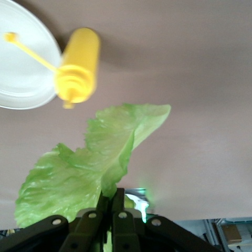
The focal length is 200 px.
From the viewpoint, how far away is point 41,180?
15.7cm

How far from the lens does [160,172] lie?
1.992 ft

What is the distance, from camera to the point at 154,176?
0.619m

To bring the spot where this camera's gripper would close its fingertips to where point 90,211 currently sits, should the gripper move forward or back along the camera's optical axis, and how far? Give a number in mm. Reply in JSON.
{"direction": "back", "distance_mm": 44}

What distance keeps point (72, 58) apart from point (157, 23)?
16.6 cm

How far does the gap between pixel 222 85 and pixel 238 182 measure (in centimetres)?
40.8

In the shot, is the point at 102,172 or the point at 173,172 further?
the point at 173,172

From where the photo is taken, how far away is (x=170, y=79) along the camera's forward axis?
394 millimetres

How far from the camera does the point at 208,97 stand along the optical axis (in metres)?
0.426

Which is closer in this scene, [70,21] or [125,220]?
[125,220]

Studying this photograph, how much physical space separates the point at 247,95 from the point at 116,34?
0.989ft

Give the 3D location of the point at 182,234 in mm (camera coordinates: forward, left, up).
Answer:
(99, -28, -53)

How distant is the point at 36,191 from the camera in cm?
15.6

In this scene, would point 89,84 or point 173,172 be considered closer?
point 89,84

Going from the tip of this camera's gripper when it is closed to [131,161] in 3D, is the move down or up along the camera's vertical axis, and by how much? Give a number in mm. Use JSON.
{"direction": "down", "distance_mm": 38}

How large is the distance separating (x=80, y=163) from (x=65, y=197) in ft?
0.096

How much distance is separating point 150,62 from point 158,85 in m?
0.052

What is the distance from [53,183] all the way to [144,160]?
42.8 centimetres

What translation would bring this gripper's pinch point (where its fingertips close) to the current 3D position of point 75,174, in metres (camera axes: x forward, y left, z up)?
(-0.013, 0.028, 0.024)

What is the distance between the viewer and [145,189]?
67.1 cm

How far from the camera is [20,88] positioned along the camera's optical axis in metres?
0.388

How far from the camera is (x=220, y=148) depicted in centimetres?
54.2

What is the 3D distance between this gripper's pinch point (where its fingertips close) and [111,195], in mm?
23

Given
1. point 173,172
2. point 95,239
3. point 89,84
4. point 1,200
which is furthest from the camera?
point 1,200

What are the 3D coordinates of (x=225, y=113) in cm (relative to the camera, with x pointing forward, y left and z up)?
(45.8, -22.6, 2.9)

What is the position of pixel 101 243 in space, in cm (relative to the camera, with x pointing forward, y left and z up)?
(11.4, 1.4, -6.7)

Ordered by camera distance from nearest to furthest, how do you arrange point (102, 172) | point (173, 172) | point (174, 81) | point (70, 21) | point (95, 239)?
point (95, 239) < point (102, 172) < point (70, 21) < point (174, 81) < point (173, 172)
